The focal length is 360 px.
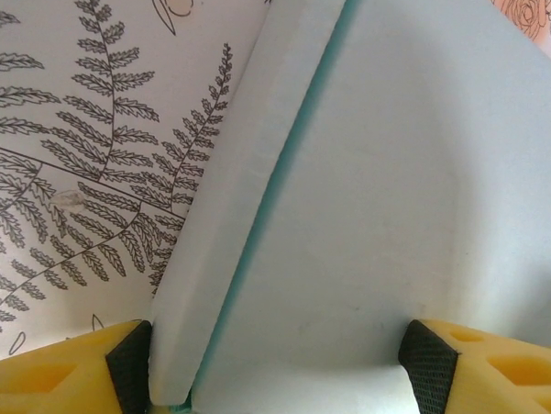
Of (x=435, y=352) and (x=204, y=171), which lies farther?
(x=204, y=171)

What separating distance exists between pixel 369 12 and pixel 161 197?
69mm

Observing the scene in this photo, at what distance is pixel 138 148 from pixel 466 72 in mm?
83

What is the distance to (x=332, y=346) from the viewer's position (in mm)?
91

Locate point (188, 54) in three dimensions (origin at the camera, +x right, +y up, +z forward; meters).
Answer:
(-0.023, 0.040, 0.093)

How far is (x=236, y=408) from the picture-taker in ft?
0.276

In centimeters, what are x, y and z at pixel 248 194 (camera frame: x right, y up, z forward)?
(-0.6, 0.3, 7.4)

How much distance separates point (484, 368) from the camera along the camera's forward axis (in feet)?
0.215

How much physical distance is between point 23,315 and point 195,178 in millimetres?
58

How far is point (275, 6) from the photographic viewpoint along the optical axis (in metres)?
0.092

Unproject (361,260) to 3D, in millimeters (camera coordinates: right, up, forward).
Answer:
(21, -13, 89)

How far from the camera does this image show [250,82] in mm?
88

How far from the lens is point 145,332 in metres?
0.089

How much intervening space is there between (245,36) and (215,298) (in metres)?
0.069

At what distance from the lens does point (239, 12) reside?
0.095 m

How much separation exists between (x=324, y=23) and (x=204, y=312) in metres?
0.063

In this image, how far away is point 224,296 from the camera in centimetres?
7.6

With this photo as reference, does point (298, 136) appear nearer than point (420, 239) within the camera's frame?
Yes

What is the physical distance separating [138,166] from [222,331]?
0.049 metres

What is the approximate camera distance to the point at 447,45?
7.9 centimetres
